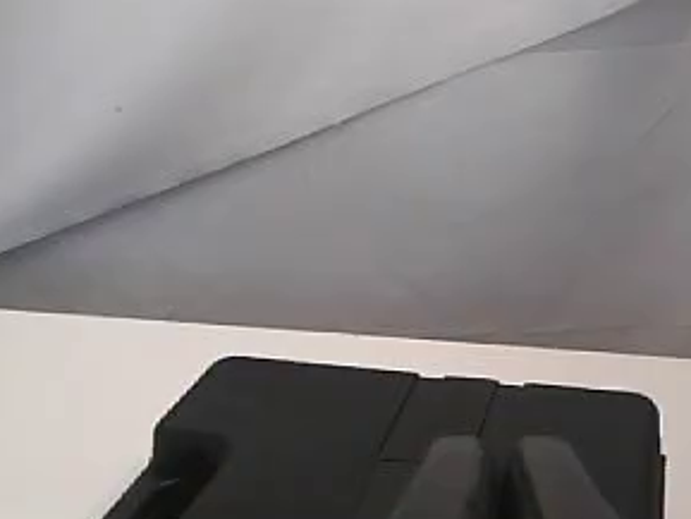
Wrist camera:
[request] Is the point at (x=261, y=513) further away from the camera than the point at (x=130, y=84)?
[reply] no
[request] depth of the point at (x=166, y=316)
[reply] ~106.8 cm
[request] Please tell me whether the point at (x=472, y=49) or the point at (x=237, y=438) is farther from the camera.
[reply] the point at (x=472, y=49)
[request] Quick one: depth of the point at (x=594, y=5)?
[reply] ~88.3 cm
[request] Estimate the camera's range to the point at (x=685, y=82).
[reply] ~89.9 cm
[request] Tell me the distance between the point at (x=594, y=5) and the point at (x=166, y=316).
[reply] ~46.1 cm
